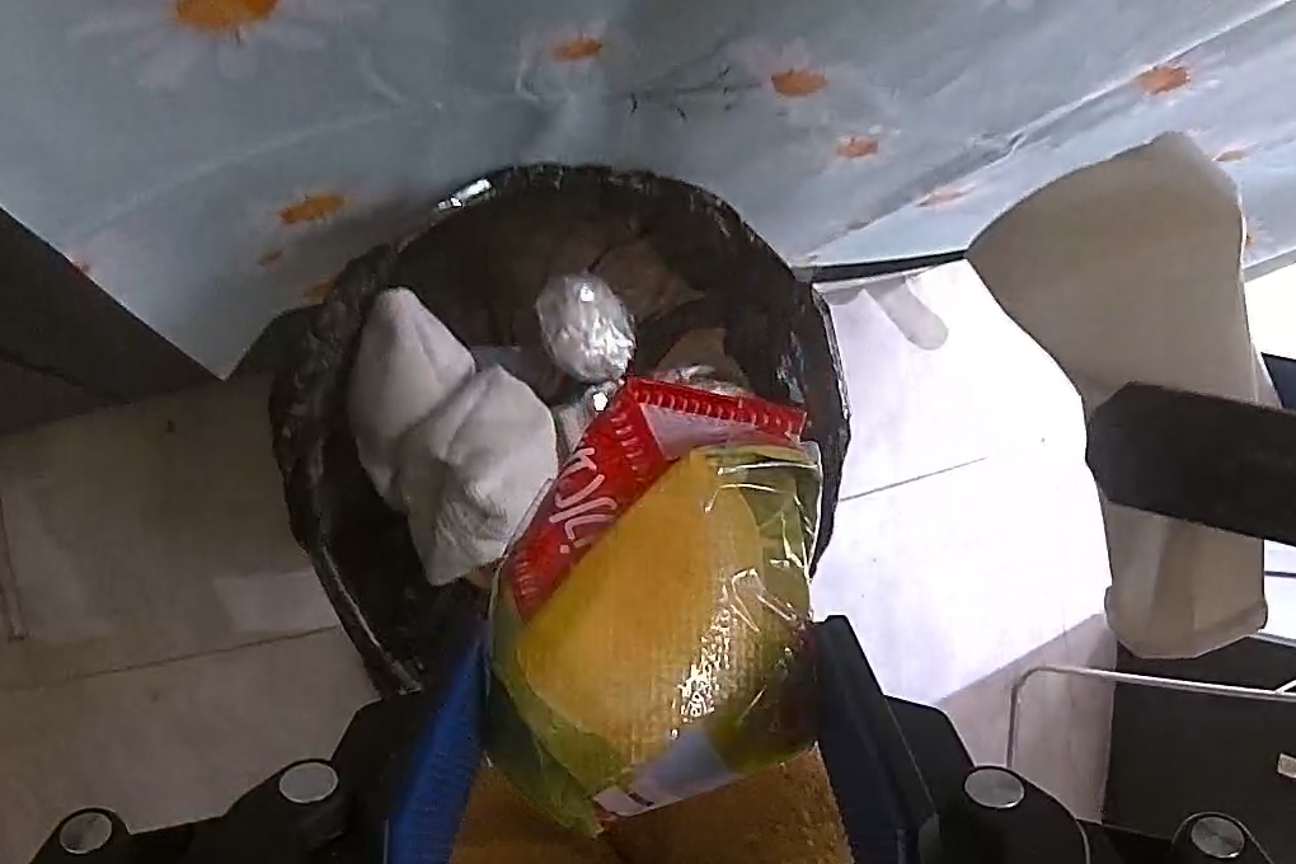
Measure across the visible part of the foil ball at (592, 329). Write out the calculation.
Actual size: about 4.9 cm
Edges: (540, 340), (632, 321)
Apparent size = sqrt((632 - 540)^2 + (340 - 321)^2) = 94 px
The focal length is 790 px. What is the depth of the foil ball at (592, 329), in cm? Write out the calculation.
Distance from the camera = focal length * actual size / apparent size = 790 * 4.9 / 94 = 41.2 cm
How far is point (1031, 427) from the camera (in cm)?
113.1
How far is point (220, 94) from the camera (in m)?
0.160
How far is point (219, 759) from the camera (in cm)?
71.0
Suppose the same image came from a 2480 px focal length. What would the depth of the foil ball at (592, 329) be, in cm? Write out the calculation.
Distance from the camera = focal length * actual size / apparent size = 2480 * 4.9 / 94 = 129.3 cm
